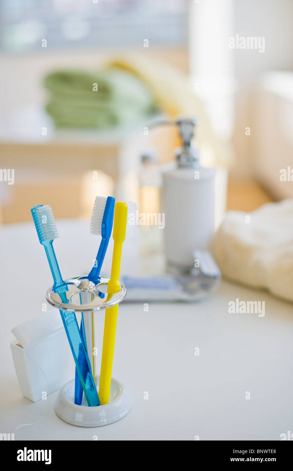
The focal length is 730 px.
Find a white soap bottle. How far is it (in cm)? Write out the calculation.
Location: (187, 204)
Edge pixels: (184, 270), (190, 119)
Span in the image = √((190 − 184)² + (270 − 119)²) = 151 px
True span ≈ 18.8 cm
Depth = focal length × true span ÷ span in the image = 730 × 18.8 ÷ 151 = 90.9 cm
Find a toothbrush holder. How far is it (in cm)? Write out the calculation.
Location: (117, 386)
Edge pixels: (85, 276), (94, 426)
Span in the image = √((94 − 85)² + (426 − 276)²) = 150 px
True span ≈ 12.8 cm
Depth = focal length × true span ÷ span in the image = 730 × 12.8 ÷ 150 = 62.3 cm
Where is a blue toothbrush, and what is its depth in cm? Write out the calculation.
Location: (94, 274)
Edge pixels: (78, 403), (105, 198)
Span in the image = √((105 − 78)² + (403 − 198)²) = 207 px
True span ≈ 17.0 cm
Depth = focal length × true span ÷ span in the image = 730 × 17.0 ÷ 207 = 60.0 cm
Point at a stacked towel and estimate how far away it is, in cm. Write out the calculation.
Location: (97, 98)
Edge pixels: (50, 97), (153, 99)
Span in the image = √((153 − 50)² + (99 − 97)²) = 103 px
True span ≈ 25.1 cm
Depth = focal length × true span ÷ span in the image = 730 × 25.1 ÷ 103 = 177.9 cm
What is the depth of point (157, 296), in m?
0.859
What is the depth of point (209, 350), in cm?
75.0
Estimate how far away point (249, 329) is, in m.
0.797
